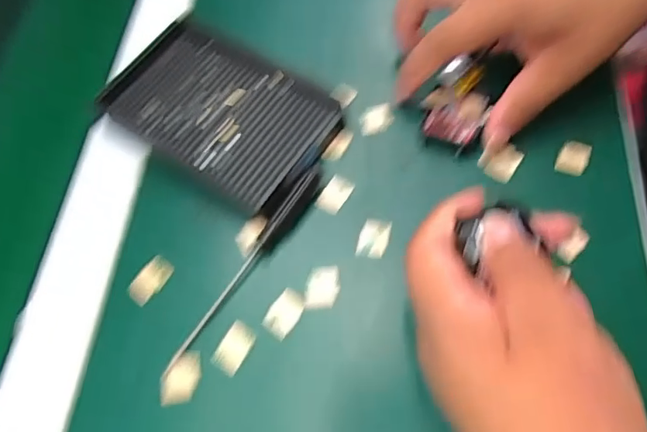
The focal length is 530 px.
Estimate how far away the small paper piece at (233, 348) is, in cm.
28.1
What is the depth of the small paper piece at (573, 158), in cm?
31.9
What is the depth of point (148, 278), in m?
0.30
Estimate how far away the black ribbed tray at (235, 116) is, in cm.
33.7
